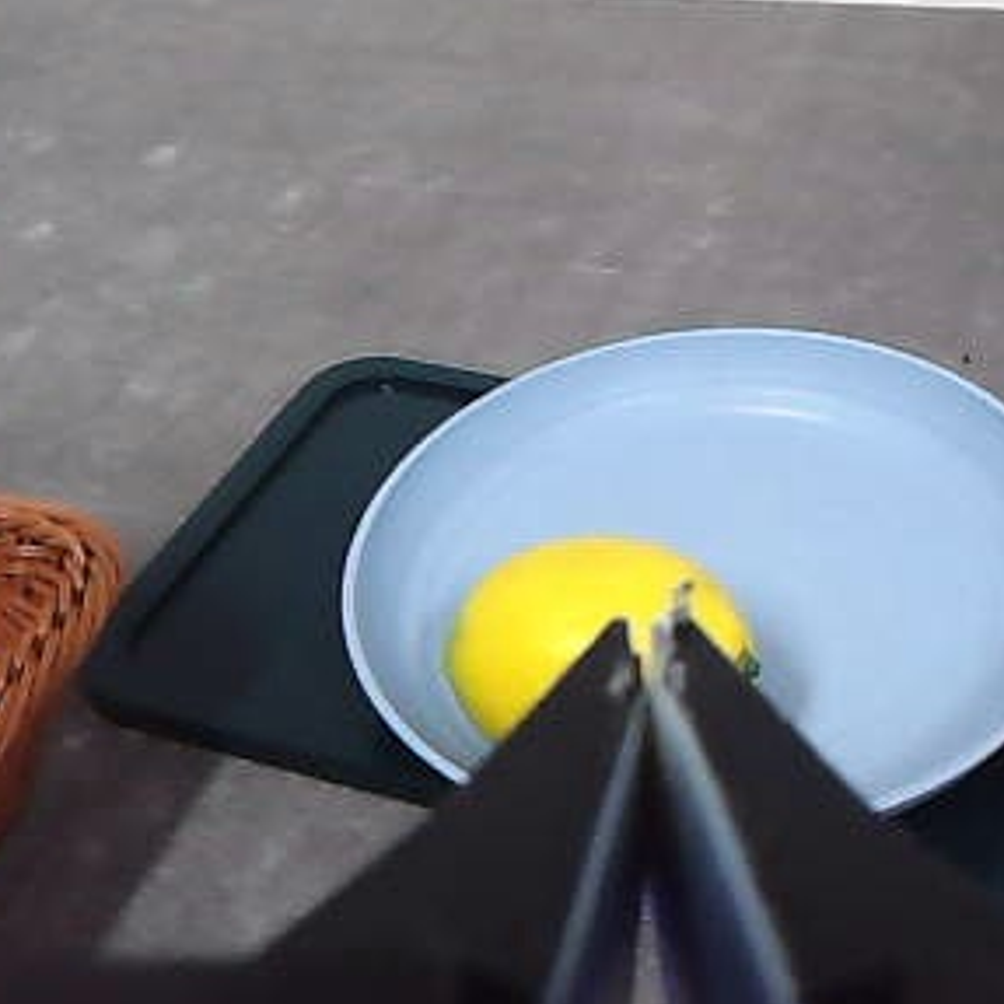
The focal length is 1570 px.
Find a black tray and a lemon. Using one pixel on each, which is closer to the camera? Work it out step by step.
Black tray: pixel (222, 655), depth ≈ 44.3 cm
Lemon: pixel (540, 606), depth ≈ 37.1 cm
Compare the depths: 37.1 < 44.3
Closer to the camera: lemon
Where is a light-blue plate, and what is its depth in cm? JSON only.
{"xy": [883, 515], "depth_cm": 45.3}
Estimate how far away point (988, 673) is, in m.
0.401
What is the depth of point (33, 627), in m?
0.377
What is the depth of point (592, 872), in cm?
9.1
